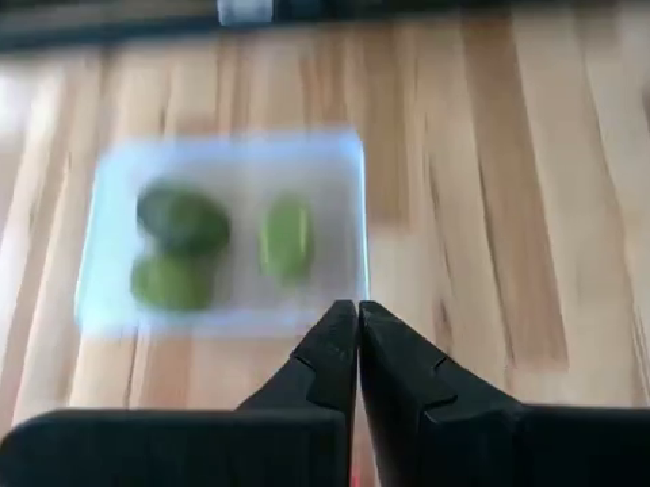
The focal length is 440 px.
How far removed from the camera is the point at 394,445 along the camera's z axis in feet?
0.23

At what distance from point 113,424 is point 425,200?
1.088 ft

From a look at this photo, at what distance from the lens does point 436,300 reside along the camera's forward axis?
31.9 centimetres

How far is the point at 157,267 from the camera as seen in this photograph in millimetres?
318

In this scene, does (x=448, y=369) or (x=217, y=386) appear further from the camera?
(x=217, y=386)

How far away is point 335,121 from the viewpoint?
0.38 meters

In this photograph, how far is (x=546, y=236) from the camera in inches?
12.91

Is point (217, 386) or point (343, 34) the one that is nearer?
point (217, 386)

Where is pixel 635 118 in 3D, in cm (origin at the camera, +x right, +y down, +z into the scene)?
(25.1, -10.1, 35.4)

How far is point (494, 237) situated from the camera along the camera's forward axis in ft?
1.09

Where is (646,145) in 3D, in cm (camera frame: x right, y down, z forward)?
(25.3, -7.7, 34.5)

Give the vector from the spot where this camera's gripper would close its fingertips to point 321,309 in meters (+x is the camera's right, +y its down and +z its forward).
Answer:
(-0.011, 0.029, 0.216)

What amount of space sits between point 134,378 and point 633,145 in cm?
42.4

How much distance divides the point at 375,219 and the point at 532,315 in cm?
13.3

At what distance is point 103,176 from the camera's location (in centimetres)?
38.7

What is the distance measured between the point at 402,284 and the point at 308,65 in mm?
224

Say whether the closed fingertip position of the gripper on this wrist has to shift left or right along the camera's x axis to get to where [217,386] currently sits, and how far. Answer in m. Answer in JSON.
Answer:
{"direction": "left", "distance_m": 0.086}

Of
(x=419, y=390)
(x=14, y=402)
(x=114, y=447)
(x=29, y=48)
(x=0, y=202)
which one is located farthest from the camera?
(x=29, y=48)

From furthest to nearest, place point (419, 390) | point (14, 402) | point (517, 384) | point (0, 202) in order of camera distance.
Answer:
point (0, 202)
point (14, 402)
point (517, 384)
point (419, 390)

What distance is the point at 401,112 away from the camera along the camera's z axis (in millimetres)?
379

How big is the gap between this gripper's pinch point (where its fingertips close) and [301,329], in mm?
218

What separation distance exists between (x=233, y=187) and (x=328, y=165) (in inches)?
3.22

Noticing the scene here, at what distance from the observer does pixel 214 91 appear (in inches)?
16.06

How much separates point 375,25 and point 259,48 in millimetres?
113

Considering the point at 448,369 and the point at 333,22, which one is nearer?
the point at 448,369

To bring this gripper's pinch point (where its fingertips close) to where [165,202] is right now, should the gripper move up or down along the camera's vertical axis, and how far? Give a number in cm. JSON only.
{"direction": "up", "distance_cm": 5.0}

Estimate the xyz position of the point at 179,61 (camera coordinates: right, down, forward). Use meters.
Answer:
(-0.142, -0.177, 0.424)
